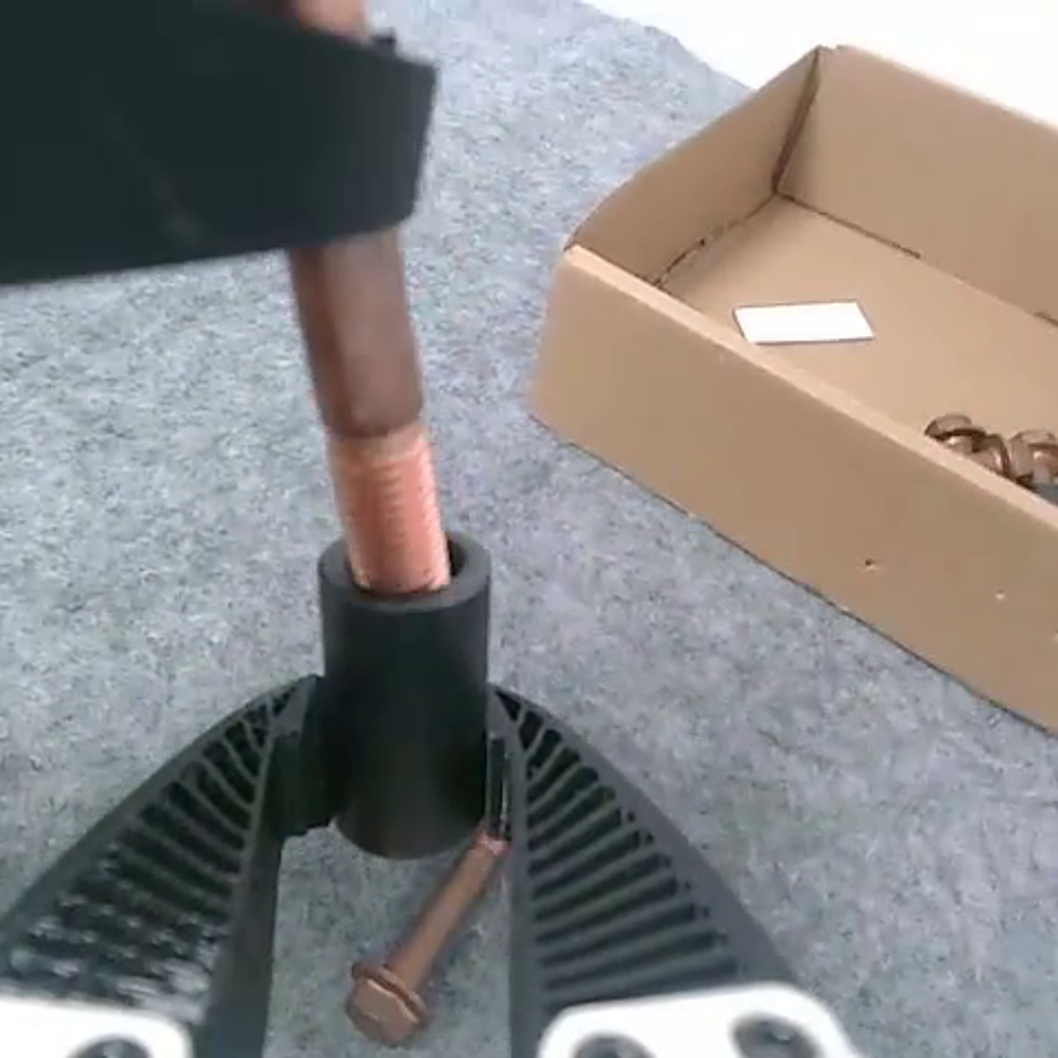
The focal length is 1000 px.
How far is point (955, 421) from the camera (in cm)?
32.6
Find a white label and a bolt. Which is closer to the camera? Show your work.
White label: pixel (797, 322), depth ≈ 37.5 cm
Bolt: pixel (388, 1008), depth ≈ 21.1 cm
Depths: 21.1 < 37.5
Closer: bolt
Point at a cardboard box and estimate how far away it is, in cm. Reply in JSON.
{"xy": [983, 233], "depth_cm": 38.9}
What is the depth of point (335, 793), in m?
0.126
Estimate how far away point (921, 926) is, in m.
0.246
